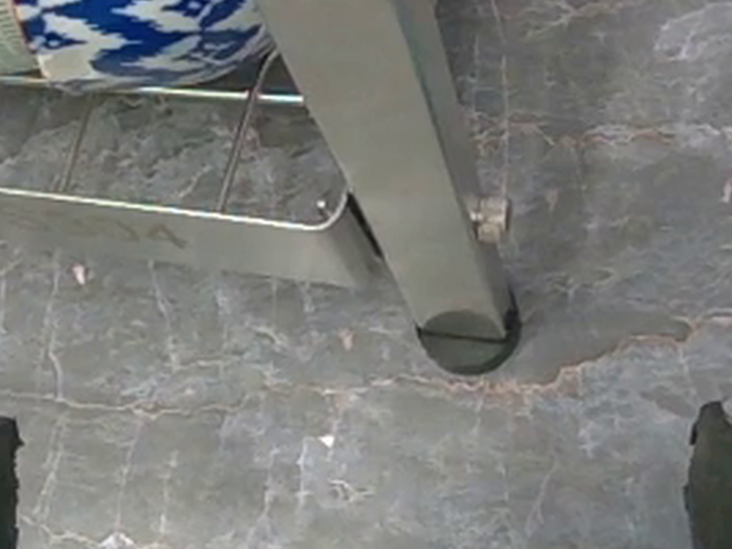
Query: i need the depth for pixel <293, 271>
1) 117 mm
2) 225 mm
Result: 2
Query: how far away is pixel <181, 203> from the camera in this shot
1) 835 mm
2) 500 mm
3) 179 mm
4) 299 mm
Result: 4
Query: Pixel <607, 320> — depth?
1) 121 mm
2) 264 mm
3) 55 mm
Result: 2
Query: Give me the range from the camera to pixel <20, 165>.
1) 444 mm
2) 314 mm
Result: 2
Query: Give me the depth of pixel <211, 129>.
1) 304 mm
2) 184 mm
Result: 1
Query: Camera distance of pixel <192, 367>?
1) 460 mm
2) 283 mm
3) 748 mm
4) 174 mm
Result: 2
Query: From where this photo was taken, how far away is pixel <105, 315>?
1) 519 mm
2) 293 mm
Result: 2
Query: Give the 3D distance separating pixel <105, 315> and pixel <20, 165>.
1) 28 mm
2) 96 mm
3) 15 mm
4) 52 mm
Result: 4
